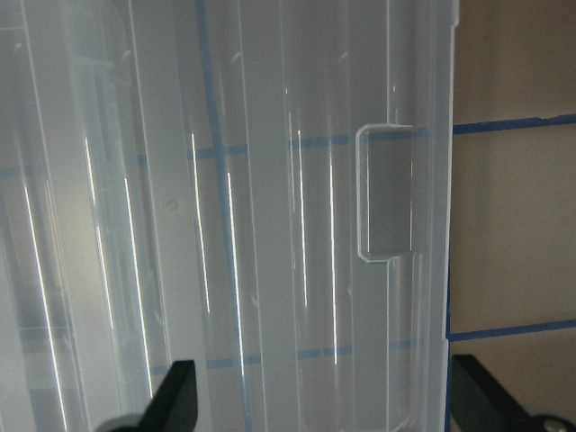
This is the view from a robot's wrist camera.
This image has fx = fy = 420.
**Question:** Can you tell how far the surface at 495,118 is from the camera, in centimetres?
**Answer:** 43.8 cm

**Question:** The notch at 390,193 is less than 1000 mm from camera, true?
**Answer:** Yes

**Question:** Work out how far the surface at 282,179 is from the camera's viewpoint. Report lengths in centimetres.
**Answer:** 43.8 cm

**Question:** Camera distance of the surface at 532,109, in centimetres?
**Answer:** 43.8 cm

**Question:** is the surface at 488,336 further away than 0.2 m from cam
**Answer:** Yes

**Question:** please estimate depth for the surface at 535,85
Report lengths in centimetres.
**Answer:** 43.3 cm

